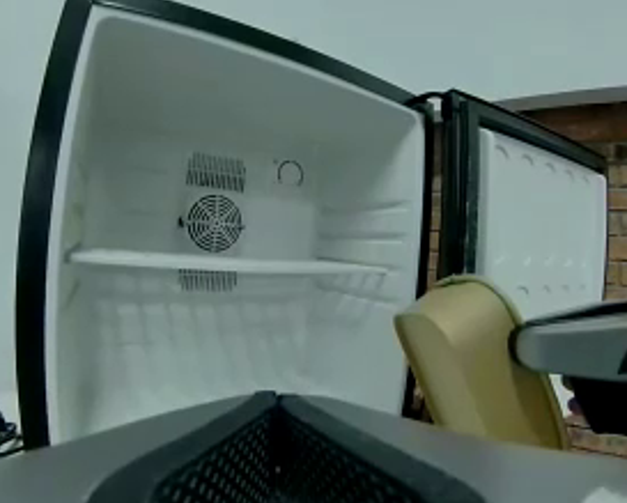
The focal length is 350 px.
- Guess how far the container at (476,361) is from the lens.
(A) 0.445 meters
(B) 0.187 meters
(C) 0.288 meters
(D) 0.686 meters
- B
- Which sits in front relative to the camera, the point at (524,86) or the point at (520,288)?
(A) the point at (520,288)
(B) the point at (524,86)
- A
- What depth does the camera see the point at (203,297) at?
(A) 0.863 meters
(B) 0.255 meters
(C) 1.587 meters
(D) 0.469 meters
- D
